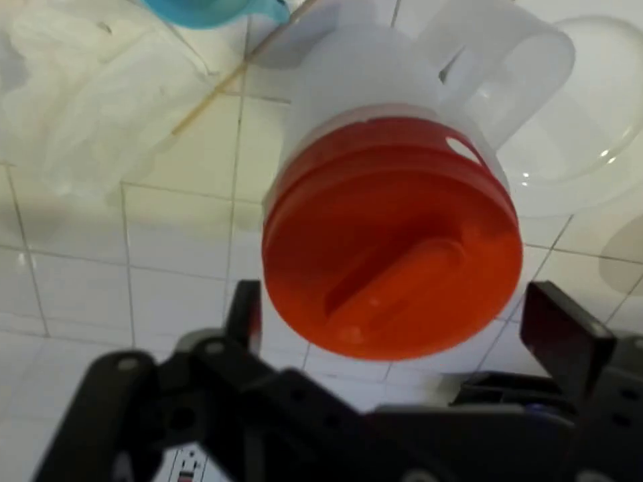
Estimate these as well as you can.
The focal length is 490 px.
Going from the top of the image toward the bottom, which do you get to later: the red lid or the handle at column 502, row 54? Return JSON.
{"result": "the red lid"}

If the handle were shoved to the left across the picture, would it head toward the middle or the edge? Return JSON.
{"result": "the middle"}

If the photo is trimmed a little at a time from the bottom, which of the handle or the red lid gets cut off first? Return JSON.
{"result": "the red lid"}

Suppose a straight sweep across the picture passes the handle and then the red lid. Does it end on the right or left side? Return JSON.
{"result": "left"}

